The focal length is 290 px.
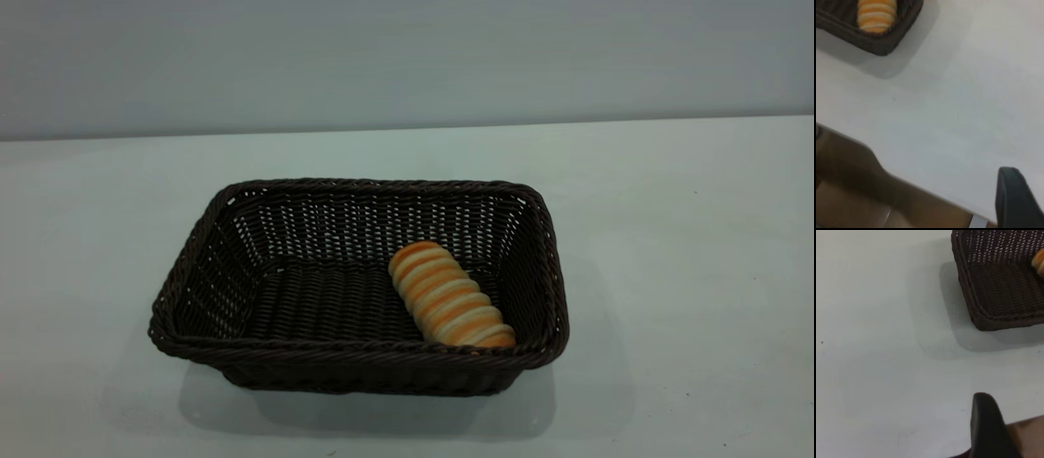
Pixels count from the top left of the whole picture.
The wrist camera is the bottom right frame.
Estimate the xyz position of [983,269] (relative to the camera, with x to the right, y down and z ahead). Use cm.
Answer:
(10.2, -14.3, 56.6)

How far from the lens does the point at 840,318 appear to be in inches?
20.40

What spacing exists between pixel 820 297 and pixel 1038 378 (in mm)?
410

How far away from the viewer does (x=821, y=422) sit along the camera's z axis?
0.440 metres

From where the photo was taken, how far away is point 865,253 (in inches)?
22.99

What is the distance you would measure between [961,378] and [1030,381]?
11.4 cm

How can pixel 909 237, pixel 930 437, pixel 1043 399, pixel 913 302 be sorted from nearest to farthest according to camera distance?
pixel 930 437, pixel 1043 399, pixel 913 302, pixel 909 237

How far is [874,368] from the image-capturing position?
0.483 meters

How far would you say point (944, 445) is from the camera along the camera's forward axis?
0.087 m

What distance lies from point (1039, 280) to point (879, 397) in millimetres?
368

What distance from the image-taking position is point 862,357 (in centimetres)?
49.0

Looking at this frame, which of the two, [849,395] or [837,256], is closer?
[849,395]

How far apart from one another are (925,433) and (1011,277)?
0.332m

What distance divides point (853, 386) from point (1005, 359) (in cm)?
26.0

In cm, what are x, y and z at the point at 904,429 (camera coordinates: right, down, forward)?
(-3.9, 13.1, 44.4)

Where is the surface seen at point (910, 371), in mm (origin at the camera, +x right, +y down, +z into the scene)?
(-32, 47, 485)

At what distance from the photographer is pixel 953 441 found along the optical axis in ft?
0.294

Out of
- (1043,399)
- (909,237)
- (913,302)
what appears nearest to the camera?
(1043,399)

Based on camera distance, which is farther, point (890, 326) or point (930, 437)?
point (890, 326)

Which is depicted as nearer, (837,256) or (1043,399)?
(1043,399)

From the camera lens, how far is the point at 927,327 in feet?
1.717

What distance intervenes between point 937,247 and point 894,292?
0.140 meters

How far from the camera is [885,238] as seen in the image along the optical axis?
0.604 meters
